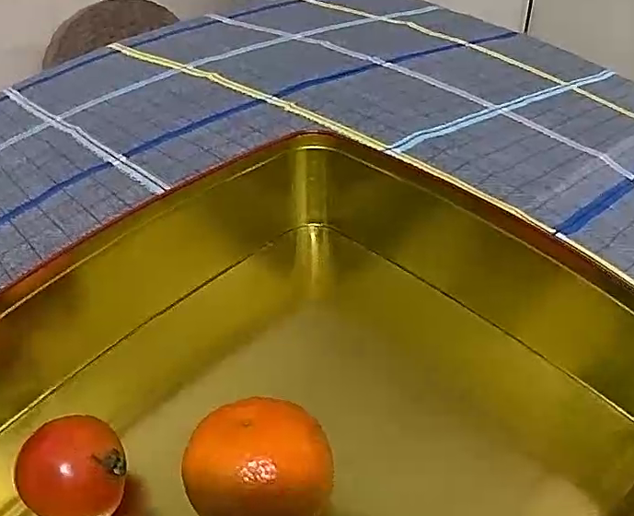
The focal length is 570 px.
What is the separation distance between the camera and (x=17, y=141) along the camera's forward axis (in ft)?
1.15

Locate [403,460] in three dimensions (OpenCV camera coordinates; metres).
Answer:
(0.026, 0.060, 0.161)

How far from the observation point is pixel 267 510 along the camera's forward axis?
123 mm

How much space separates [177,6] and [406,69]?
1.47 metres

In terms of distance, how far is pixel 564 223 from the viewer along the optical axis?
26.3 cm

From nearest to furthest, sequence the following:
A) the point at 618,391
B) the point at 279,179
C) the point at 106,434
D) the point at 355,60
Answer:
the point at 106,434 → the point at 618,391 → the point at 279,179 → the point at 355,60

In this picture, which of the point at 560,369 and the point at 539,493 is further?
the point at 560,369

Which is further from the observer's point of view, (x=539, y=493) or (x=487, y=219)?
(x=487, y=219)

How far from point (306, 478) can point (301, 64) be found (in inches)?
14.10

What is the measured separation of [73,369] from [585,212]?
0.820ft

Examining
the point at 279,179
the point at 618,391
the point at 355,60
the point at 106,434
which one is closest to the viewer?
the point at 106,434

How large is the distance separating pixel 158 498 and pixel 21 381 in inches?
2.48

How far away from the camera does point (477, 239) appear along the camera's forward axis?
192 mm

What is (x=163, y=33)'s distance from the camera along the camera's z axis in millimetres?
512

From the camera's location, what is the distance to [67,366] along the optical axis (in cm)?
18.2

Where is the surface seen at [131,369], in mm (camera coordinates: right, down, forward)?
(-66, 37, 189)

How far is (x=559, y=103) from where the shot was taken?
385 mm

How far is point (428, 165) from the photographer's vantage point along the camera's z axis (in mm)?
298

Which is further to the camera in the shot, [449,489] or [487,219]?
[487,219]

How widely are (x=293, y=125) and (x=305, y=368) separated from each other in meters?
0.19

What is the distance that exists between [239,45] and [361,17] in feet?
0.46

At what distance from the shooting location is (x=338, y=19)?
525 millimetres

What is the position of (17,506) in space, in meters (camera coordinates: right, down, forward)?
(-0.097, 0.072, 0.148)
